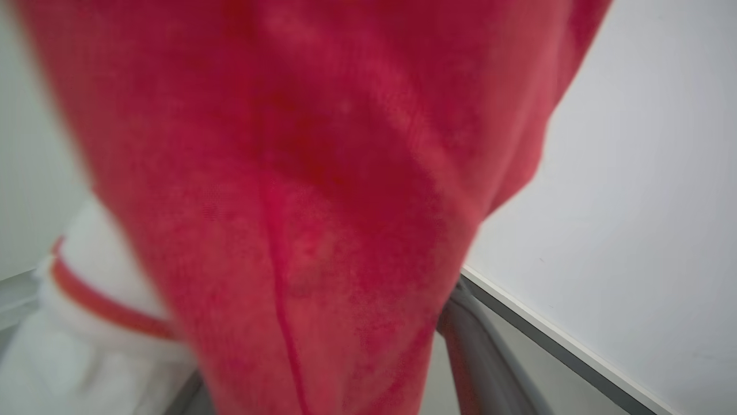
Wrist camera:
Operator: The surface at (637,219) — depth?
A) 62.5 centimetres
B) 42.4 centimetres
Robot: B
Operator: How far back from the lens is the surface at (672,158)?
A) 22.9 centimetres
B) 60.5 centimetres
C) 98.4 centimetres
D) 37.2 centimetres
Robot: D
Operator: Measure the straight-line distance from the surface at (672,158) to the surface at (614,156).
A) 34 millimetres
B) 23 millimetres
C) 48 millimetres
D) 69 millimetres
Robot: D
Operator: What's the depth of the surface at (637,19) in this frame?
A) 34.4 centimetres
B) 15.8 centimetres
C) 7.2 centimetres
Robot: A
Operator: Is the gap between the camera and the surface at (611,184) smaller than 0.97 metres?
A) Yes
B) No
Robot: A
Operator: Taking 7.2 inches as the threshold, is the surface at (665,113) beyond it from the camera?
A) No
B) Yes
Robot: B
